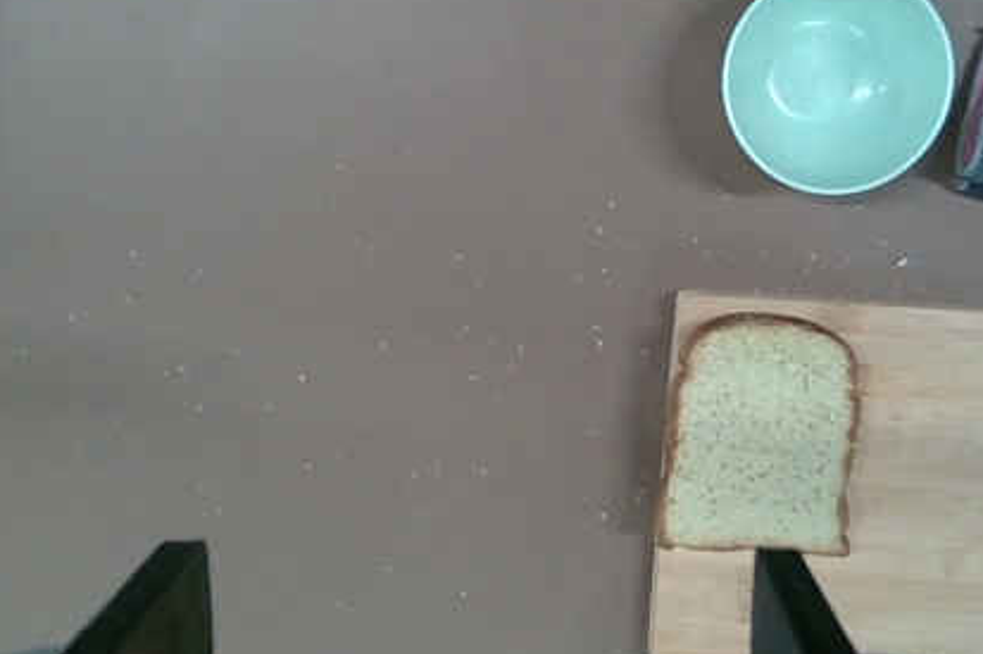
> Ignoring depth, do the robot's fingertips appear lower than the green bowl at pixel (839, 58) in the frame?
yes
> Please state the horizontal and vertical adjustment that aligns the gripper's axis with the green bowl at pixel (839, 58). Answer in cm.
right by 17.4 cm / up by 11.6 cm
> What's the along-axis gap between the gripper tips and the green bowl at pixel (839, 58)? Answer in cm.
36.0 cm
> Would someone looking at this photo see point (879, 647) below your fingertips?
yes
